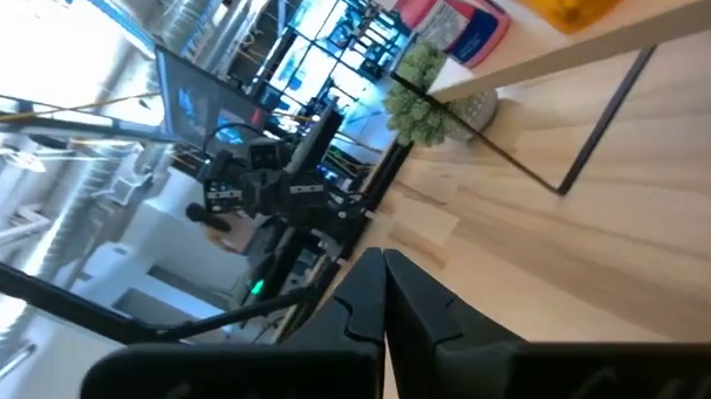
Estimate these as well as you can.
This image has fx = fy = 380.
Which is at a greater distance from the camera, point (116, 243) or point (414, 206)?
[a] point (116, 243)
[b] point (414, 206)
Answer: a
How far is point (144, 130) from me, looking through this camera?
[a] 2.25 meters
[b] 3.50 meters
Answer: b
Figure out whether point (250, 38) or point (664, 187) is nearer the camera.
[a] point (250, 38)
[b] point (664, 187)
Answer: b
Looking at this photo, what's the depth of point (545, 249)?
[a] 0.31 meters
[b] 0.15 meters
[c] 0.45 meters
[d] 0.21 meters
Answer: a
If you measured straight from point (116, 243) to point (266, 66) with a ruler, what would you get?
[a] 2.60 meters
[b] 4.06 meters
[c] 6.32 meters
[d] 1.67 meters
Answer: a
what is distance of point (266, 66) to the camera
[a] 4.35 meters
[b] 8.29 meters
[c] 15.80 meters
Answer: a
